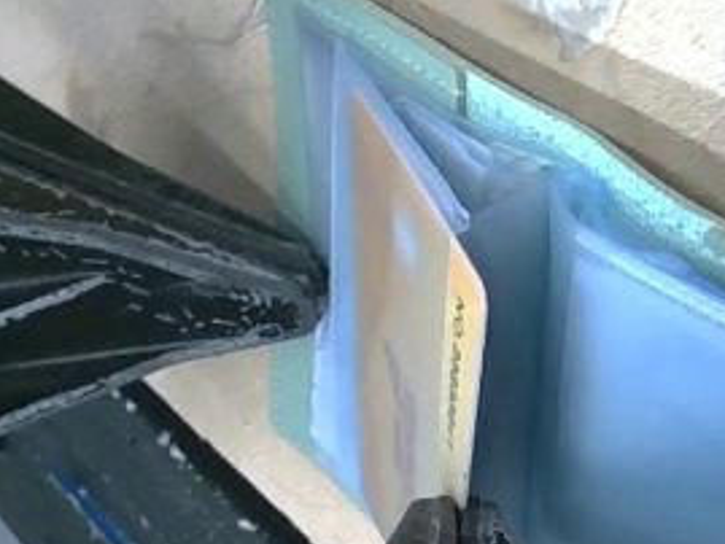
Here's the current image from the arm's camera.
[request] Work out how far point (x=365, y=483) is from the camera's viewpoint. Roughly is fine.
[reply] 8 inches
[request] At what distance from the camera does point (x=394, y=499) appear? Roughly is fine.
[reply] 8 inches
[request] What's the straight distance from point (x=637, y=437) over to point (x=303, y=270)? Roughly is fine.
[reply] 3 inches
